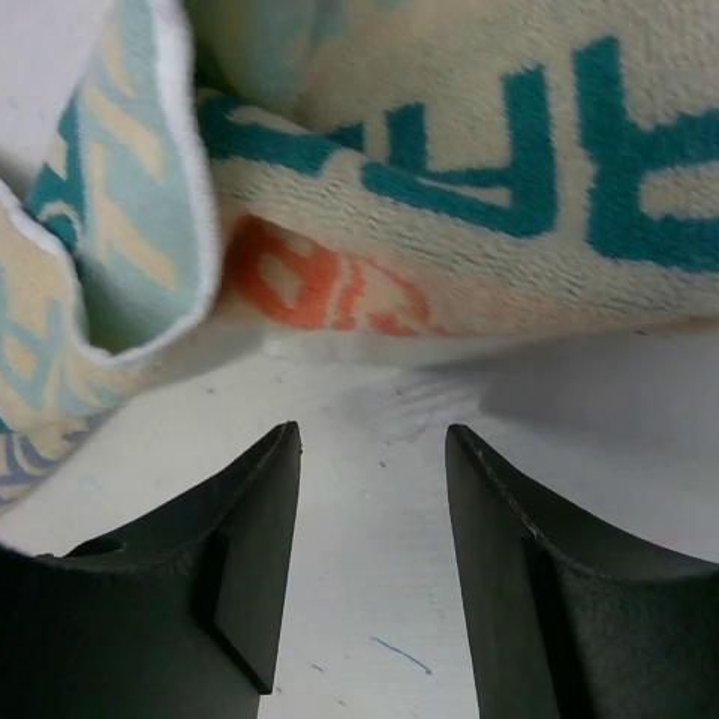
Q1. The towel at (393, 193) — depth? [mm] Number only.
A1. 105

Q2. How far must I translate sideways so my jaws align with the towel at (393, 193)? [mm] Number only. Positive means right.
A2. 4

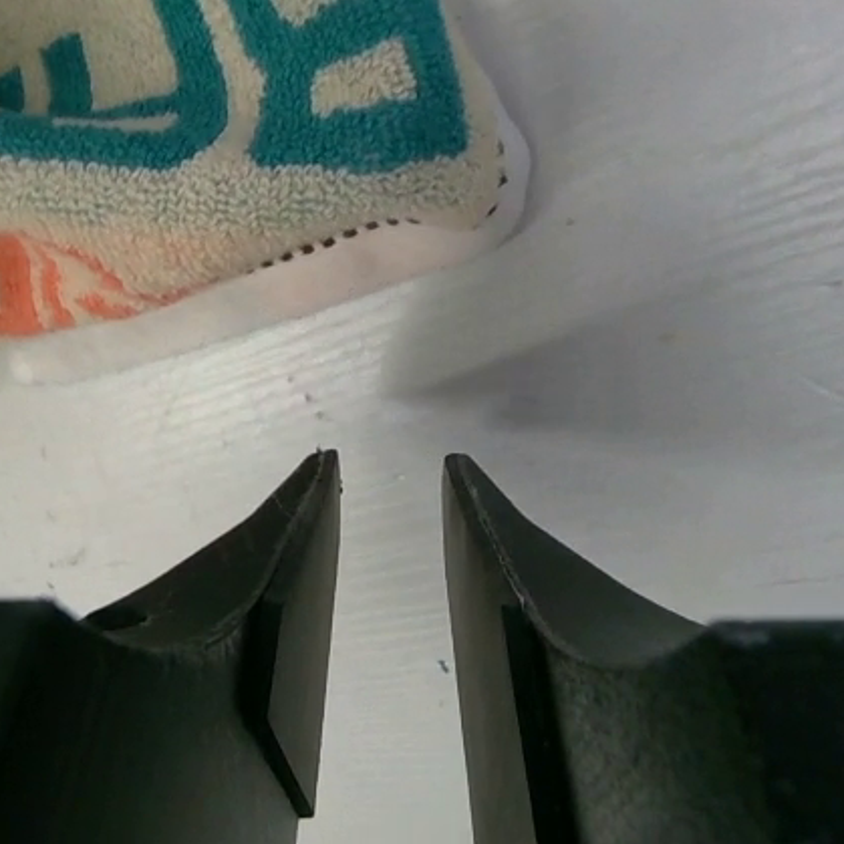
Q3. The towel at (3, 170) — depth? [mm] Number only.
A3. 122

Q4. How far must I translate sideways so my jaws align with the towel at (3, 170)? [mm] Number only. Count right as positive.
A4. -60

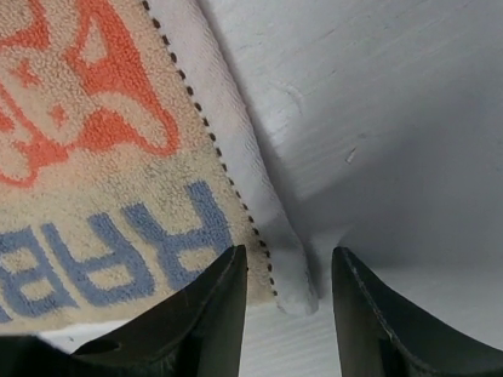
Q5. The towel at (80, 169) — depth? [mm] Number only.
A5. 158

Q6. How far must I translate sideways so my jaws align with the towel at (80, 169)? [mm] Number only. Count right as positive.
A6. -70

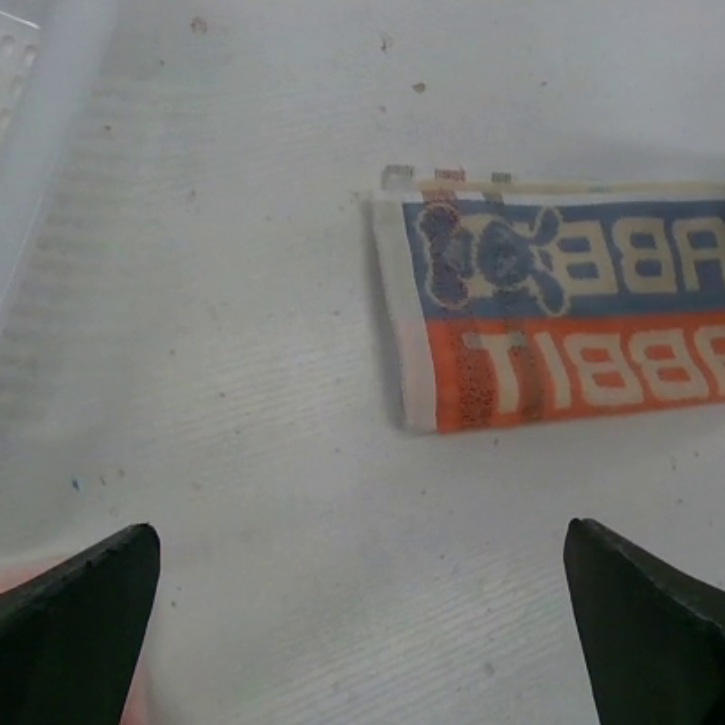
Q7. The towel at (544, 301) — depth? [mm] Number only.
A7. 351

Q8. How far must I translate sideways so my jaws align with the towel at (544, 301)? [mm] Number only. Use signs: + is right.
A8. 81

